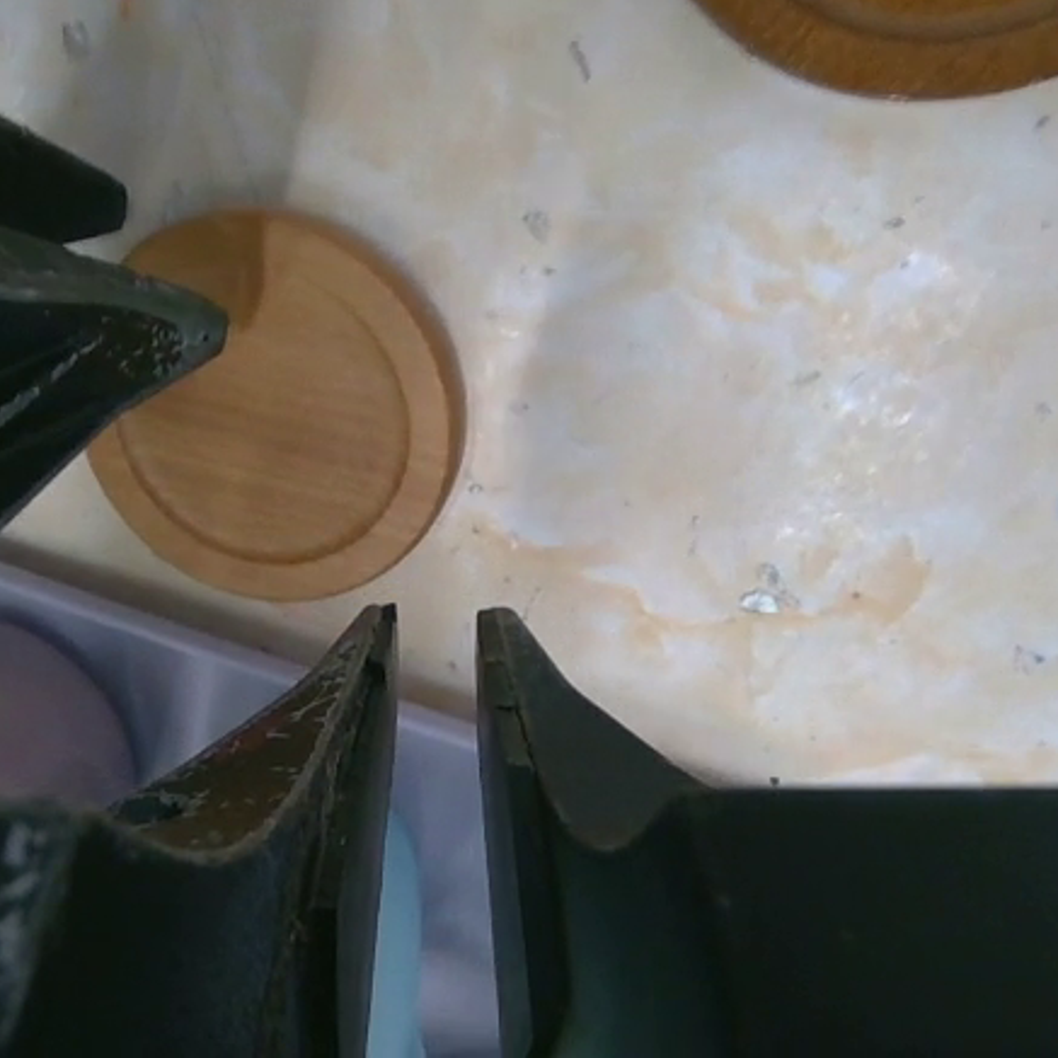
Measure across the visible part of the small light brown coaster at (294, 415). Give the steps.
Real size ≈ 9.0 cm
Edges: (247, 597), (322, 220)
Size in the image = √((322 − 247)² + (597 − 220)²) = 384 px
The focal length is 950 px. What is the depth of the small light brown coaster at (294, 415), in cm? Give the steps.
Depth = focal length × real size / size in the image = 950 × 9.0 / 384 = 22.3 cm
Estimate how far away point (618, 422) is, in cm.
20.2
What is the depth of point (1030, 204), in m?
0.173
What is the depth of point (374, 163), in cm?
19.3
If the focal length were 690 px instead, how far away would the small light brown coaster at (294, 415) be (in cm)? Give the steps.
Depth = focal length × real size / size in the image = 690 × 9.0 / 384 = 16.2 cm
